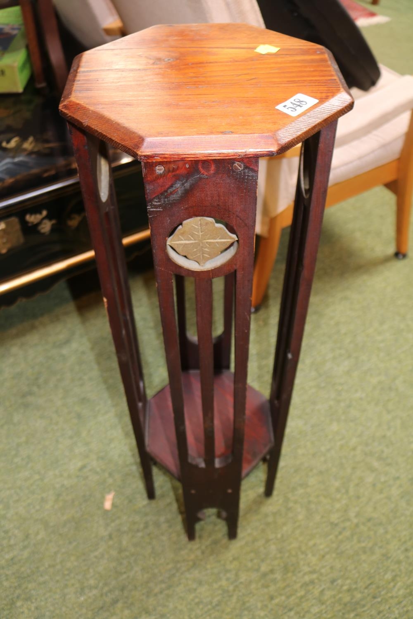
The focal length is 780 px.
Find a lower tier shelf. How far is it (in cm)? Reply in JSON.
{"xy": [195, 423], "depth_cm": 147.2}
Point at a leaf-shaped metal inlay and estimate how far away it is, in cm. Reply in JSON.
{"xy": [200, 239], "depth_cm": 96.6}
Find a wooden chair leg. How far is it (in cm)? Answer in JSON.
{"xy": [265, 262], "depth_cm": 184.8}
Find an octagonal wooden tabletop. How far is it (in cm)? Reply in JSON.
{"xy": [204, 90], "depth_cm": 99.8}
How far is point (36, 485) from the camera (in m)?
1.617
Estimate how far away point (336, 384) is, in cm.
179.9
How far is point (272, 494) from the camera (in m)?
1.589
